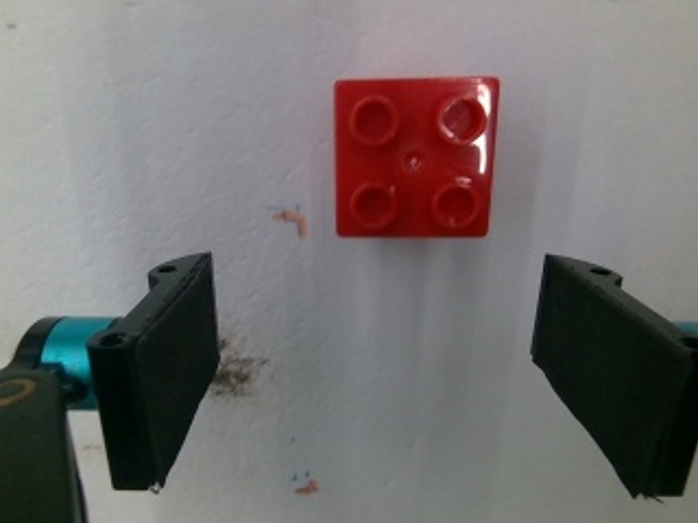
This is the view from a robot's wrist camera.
**How far away from the viewer does the spot at <622, 116> sit? Give it in m. Answer in JSON.**
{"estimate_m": 0.127}

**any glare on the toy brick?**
yes, along its right side

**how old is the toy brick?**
can't tell from the photo

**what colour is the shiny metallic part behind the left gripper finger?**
teal blue

**From where the camera stands, is the red brick at pixel <417, 155> or the spot at <265, 116> closer? Answer in JSON.**
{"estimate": "red brick at pixel <417, 155>"}

